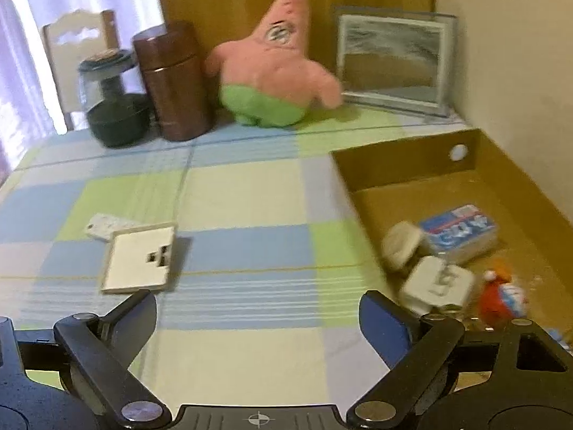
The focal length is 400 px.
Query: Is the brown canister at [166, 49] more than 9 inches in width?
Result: no
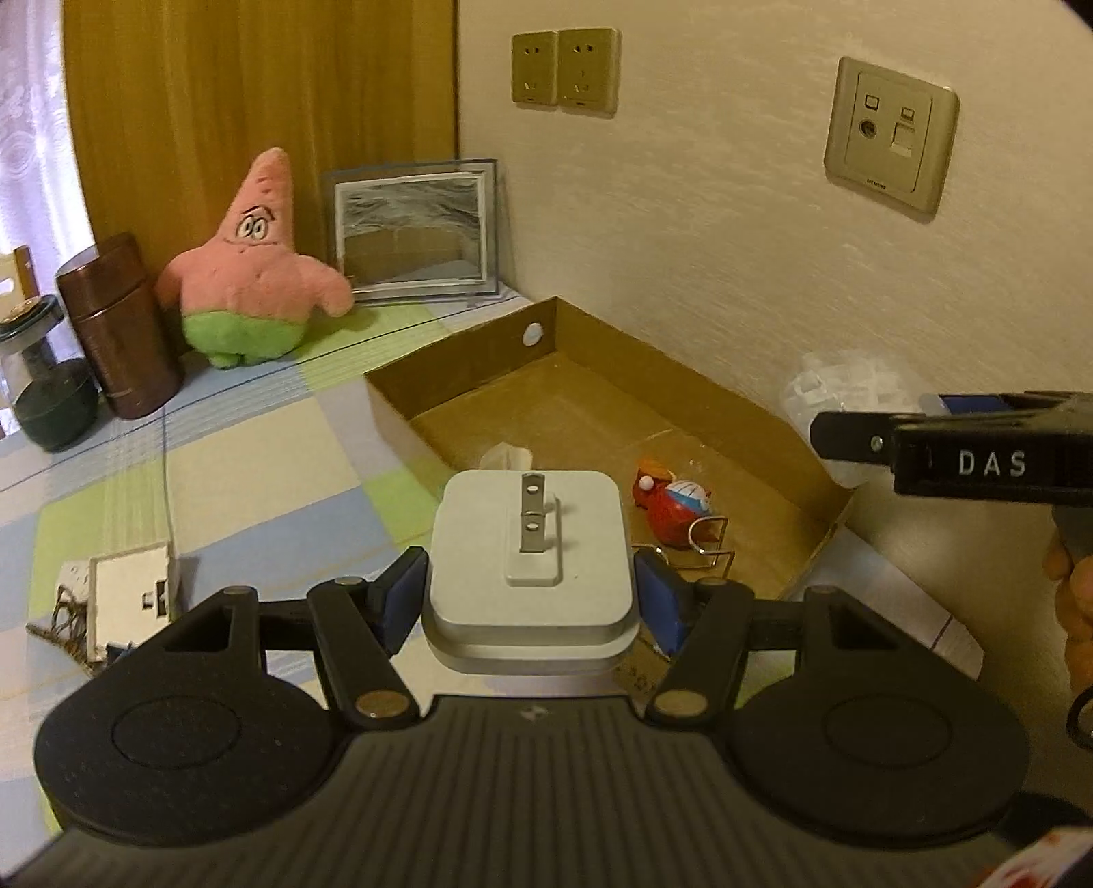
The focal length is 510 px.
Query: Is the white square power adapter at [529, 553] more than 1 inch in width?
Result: yes
